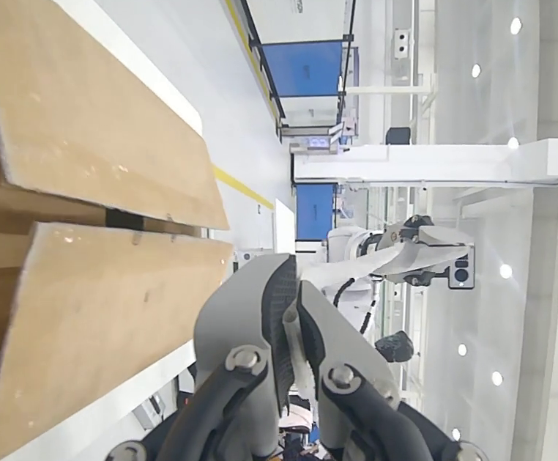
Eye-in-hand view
Tell me how far into the scene the surface at x=502, y=195 sits, measured from the camera. Give it in centimetres.

660 centimetres

Please tell me whether the surface at x=56, y=190 or the surface at x=247, y=146 is farther from the camera.

The surface at x=247, y=146

What is the distance between the camera and the surface at x=408, y=182 in centimetres?

627 centimetres

What's the depth of the surface at x=533, y=330 in this frame in centimetres?

545 centimetres

The surface at x=483, y=301 — depth in centimetres?

633 centimetres

